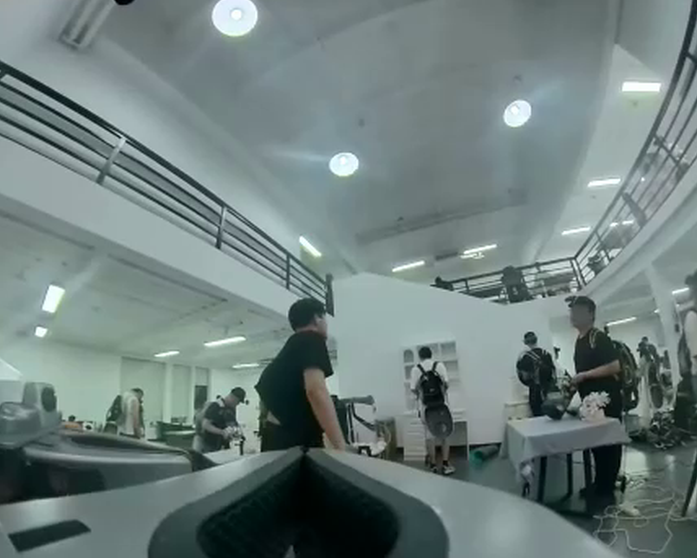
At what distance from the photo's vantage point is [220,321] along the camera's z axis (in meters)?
4.040

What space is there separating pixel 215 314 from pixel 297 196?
349.4cm

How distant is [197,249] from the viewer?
7.957 feet

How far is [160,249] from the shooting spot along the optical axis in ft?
6.553

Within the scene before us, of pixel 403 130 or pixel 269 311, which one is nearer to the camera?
pixel 269 311

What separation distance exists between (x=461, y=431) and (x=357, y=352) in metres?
2.469

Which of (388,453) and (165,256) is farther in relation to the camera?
(388,453)

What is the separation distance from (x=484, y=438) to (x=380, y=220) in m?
6.288

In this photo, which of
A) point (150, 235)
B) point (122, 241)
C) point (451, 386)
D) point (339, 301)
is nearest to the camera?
point (122, 241)

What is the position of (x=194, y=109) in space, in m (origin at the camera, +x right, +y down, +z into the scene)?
(-2.294, -2.859, 3.249)

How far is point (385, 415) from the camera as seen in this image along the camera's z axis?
4151 mm

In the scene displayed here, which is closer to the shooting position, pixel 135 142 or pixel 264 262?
pixel 135 142

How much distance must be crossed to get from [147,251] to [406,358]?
4.355 metres

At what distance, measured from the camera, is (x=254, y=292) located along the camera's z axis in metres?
3.178

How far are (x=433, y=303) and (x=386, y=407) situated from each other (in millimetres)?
2207

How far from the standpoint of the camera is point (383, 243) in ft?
28.941

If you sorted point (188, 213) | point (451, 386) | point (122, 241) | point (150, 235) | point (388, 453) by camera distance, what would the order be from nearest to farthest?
point (122, 241) < point (150, 235) < point (188, 213) < point (388, 453) < point (451, 386)

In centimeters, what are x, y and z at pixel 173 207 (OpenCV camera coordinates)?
(-208.3, -97.4, 258.6)

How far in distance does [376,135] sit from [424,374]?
15.982 feet

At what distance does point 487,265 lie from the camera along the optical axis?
31.976 feet

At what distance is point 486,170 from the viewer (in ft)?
20.445

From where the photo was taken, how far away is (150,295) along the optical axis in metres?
2.901

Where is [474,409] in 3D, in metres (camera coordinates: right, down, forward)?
(2.278, 2.140, 3.771)
